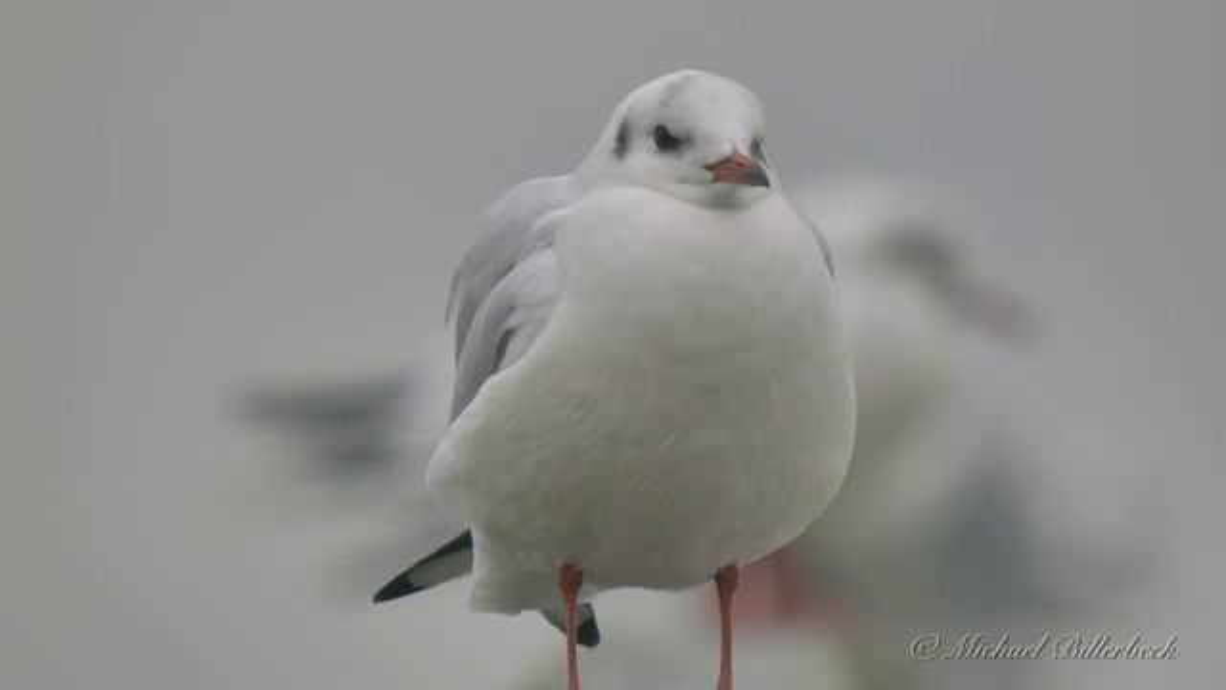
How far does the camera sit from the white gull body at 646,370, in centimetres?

Roughly 105.6 centimetres

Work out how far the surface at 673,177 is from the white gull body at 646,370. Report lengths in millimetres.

Roughly 68 millimetres

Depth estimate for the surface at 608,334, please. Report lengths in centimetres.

Roughly 105.8 centimetres

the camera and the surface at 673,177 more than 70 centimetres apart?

Yes

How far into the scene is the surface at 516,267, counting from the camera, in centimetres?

Roughly 111.7 centimetres

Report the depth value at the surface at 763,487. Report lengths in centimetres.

Roughly 109.5 centimetres

